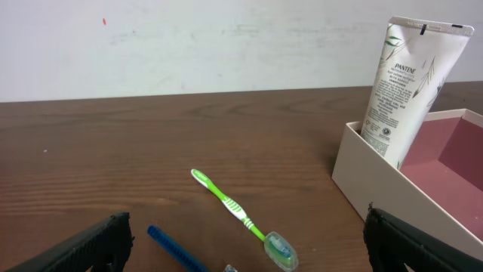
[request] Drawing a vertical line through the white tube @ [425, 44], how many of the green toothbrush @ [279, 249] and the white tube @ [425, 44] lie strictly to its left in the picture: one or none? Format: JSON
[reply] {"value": "one"}
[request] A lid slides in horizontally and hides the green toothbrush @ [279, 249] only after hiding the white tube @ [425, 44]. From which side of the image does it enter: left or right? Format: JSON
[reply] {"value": "right"}
